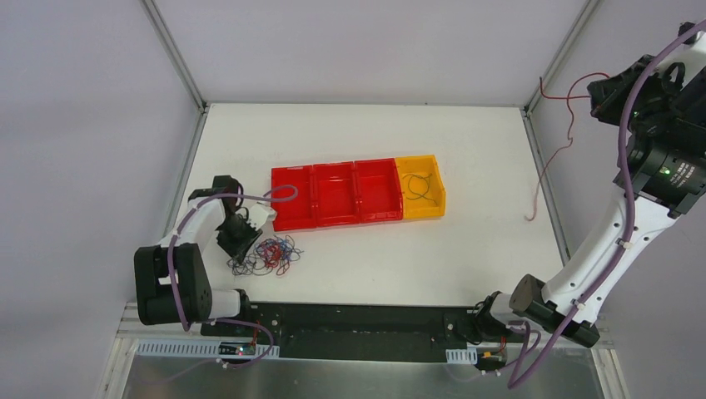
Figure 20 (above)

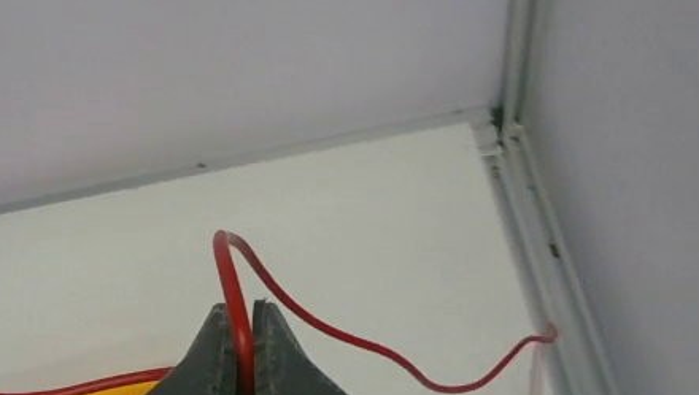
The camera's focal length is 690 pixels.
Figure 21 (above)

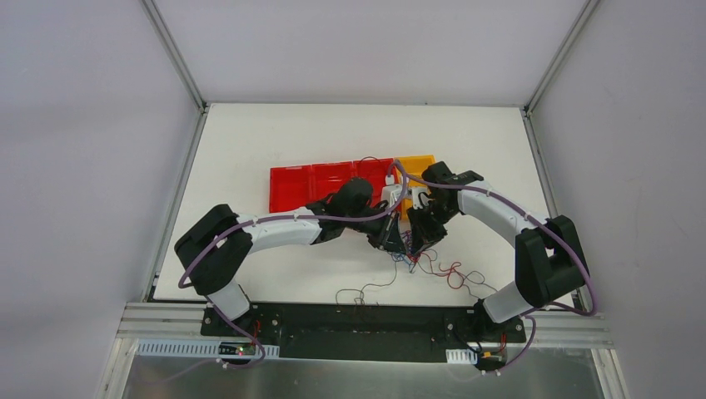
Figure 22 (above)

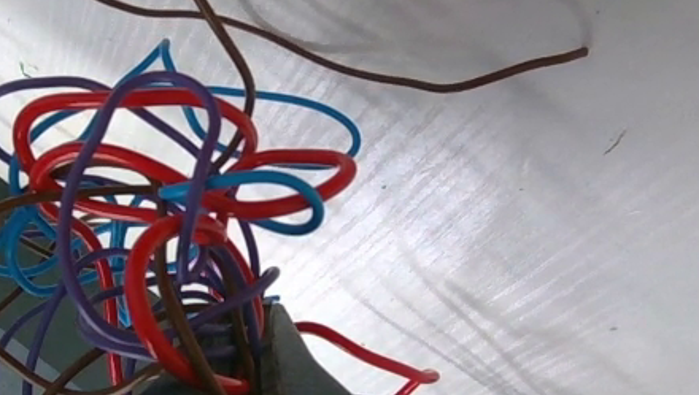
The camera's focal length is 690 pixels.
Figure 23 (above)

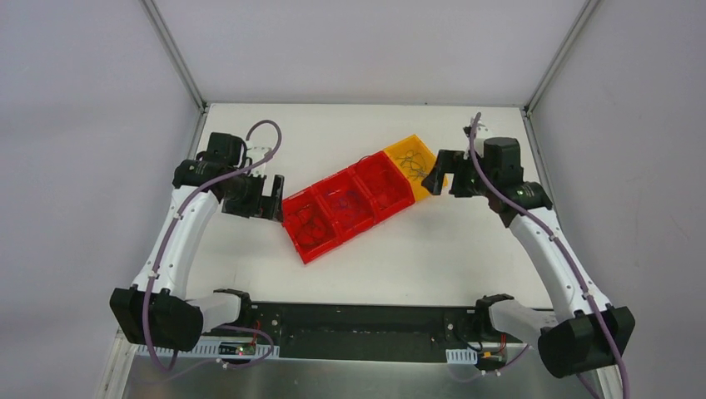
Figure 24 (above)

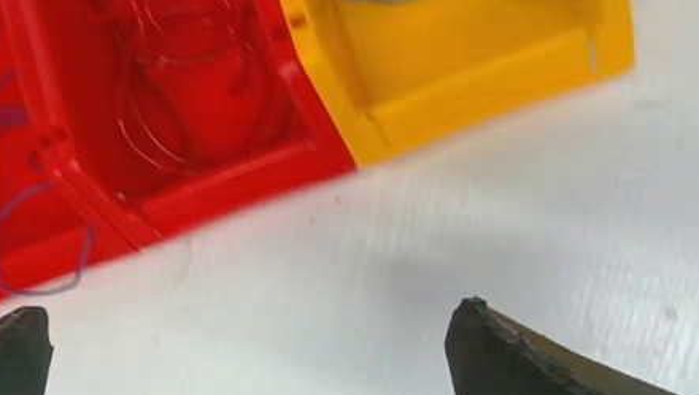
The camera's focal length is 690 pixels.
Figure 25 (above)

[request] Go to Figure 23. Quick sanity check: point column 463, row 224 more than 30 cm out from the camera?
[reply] nope
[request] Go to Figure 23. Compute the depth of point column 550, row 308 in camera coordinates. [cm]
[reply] The camera is 19.4 cm from point column 550, row 308.
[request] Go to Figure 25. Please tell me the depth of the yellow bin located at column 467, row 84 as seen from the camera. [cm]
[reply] It's 29.6 cm away.
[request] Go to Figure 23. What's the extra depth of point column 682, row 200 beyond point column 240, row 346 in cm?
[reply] About 5.1 cm.
